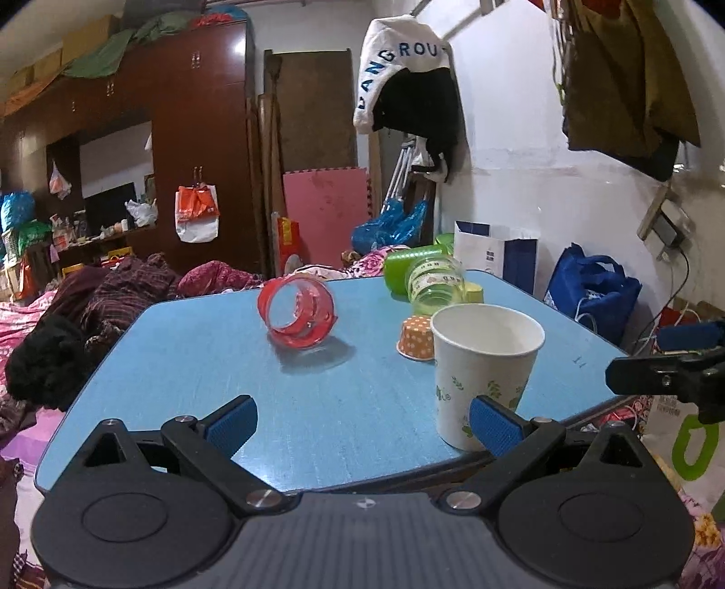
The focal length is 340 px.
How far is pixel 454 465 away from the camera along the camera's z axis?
0.650ft

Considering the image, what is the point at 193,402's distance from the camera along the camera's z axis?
9.93 inches

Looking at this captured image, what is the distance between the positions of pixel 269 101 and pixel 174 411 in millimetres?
2868

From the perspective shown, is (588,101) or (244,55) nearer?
(588,101)

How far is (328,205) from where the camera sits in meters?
2.684

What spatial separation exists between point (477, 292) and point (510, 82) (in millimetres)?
981

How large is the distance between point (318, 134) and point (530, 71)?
85.55 inches

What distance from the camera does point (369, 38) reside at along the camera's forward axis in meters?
1.051

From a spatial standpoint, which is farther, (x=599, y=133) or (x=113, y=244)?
(x=113, y=244)

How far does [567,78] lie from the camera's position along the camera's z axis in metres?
0.394

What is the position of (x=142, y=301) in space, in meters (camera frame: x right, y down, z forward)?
(-0.786, -0.081, 1.027)

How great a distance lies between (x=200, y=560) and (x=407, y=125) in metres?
1.482

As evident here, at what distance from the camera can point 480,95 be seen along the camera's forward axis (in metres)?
1.056

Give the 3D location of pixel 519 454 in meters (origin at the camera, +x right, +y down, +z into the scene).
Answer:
(0.040, 0.034, 0.076)

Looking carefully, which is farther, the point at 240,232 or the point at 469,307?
the point at 240,232

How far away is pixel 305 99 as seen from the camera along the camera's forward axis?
7.863ft

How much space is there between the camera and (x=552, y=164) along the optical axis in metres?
0.797

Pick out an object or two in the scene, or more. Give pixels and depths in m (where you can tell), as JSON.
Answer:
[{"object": "blue table", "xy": [218, 363], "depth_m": 0.311}, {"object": "orange dotted cupcake liner", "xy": [415, 340], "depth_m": 0.310}, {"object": "red ring-shaped holder", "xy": [297, 313]}, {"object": "white paper cup", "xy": [485, 363], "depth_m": 0.169}]
